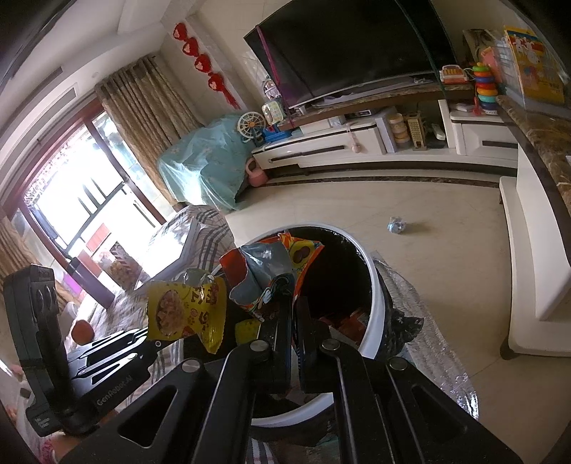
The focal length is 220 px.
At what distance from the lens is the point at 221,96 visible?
71.52 inches

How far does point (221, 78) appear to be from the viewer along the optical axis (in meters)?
1.566

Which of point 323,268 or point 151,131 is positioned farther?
point 151,131

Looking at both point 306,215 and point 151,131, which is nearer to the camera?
point 306,215

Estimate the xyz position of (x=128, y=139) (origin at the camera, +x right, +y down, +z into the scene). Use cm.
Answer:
(-184.5, -120.7, 178.1)

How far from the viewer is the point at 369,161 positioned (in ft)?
3.960

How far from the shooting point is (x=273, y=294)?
11.6 cm

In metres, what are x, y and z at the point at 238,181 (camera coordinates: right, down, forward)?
(-0.451, -0.558, 1.824)

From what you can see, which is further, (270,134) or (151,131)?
(151,131)

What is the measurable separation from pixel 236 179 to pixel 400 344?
186.2 cm

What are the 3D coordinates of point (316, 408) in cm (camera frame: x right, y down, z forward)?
(1.5, 9.7, 10.3)

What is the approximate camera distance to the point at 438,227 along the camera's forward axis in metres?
0.729

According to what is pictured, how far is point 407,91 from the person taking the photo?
76.0cm

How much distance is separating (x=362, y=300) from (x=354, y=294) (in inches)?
0.45

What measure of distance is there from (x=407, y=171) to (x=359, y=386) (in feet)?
4.164

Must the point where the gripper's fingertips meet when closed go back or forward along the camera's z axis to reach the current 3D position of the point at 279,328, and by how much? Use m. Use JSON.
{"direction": "back", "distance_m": 0.038}

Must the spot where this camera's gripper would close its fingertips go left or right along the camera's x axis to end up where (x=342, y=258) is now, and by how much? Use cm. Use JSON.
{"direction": "right", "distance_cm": 5.1}

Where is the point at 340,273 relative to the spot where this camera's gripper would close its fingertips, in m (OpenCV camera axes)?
(0.052, -0.006, 0.100)

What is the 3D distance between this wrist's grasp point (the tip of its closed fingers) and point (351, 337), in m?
0.134

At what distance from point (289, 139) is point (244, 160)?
0.517 meters

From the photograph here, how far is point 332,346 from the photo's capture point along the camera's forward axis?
77mm

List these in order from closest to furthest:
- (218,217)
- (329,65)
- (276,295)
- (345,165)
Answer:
(276,295) < (218,217) < (329,65) < (345,165)

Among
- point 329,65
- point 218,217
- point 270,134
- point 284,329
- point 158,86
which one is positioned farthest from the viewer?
point 158,86

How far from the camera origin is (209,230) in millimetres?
484

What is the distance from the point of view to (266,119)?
1.677m

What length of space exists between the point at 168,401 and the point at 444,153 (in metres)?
1.250

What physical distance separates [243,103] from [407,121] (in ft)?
4.946
